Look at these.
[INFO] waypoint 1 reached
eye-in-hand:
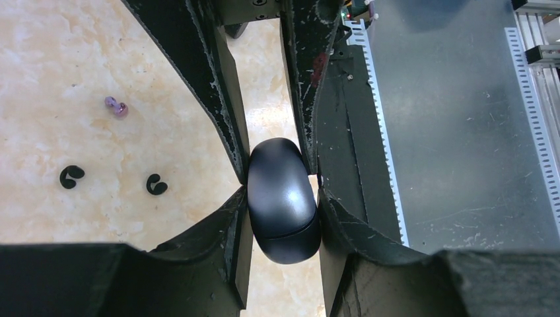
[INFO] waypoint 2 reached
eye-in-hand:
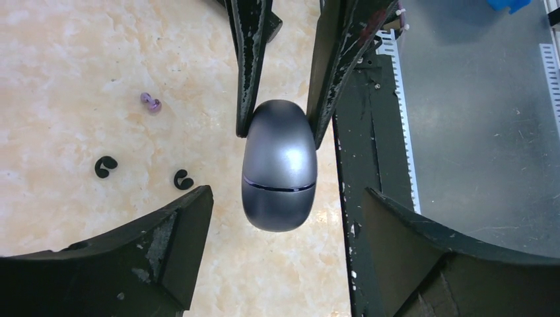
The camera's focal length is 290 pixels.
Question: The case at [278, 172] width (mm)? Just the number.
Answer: 26

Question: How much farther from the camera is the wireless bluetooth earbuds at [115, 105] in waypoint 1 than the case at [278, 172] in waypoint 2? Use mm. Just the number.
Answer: 251

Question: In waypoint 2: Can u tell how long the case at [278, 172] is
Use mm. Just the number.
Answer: 51

